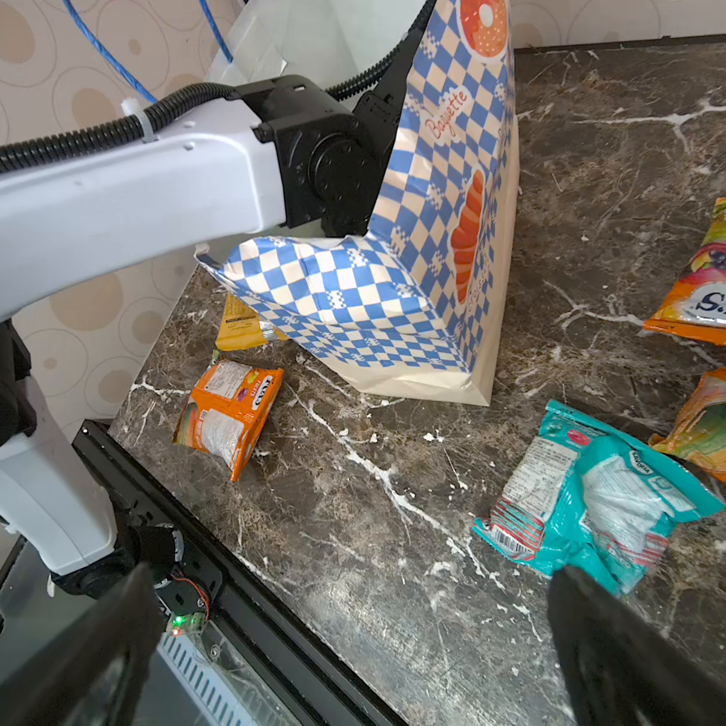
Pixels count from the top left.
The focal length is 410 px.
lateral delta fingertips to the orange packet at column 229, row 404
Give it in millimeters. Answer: 159 to the left
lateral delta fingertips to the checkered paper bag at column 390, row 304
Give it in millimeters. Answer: 19 to the right
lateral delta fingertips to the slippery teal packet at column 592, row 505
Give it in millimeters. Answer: 184 to the right
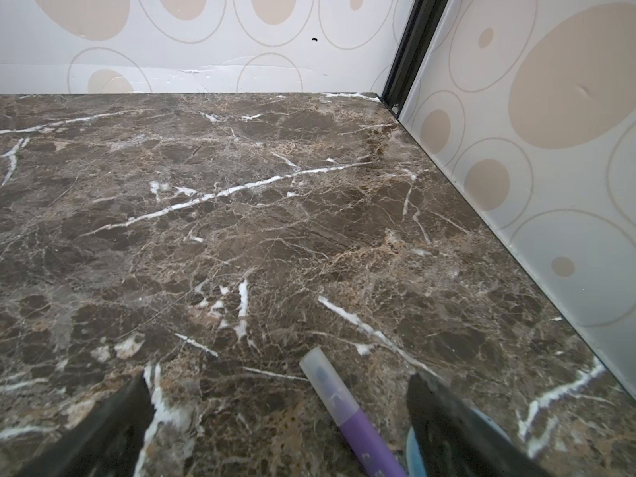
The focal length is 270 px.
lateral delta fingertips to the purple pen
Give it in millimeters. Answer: 46 to the right
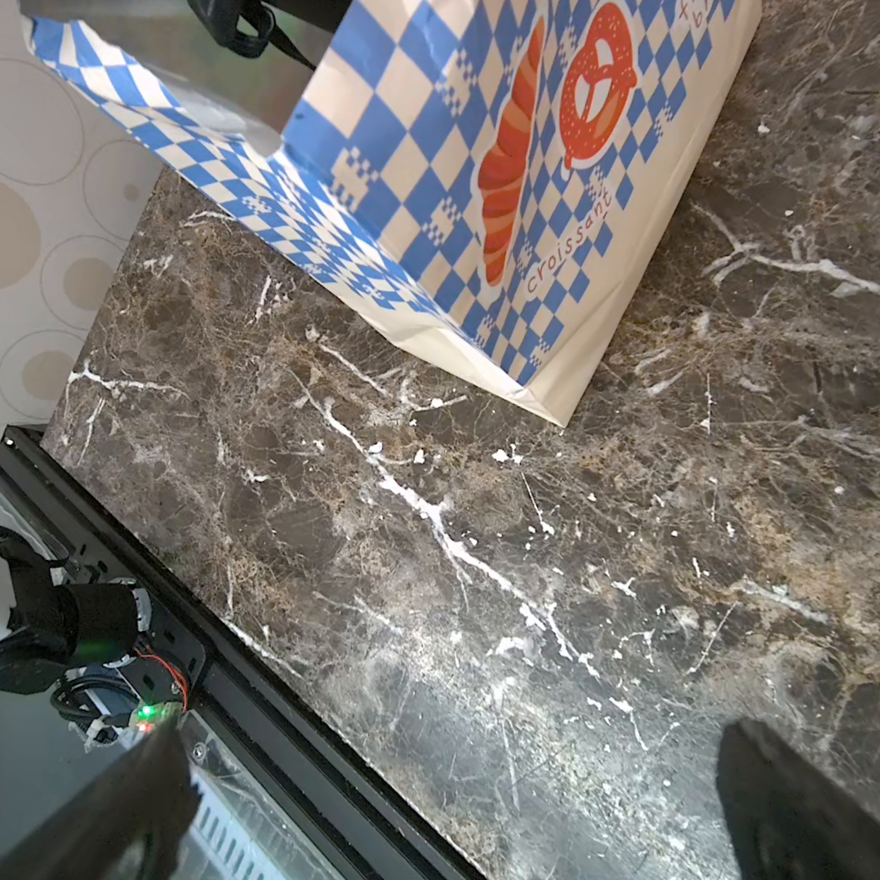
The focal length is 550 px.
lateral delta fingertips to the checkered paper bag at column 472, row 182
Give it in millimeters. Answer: 3 to the right
